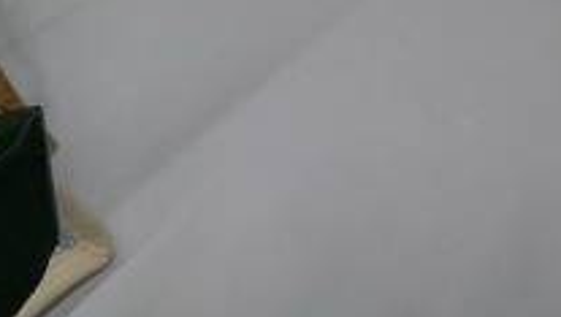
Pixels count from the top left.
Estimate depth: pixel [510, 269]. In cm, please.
15.6
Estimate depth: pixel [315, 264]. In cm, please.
16.4
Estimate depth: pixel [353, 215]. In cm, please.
17.5
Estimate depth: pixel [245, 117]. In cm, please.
21.1
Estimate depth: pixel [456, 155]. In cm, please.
18.8
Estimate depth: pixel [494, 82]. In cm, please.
21.1
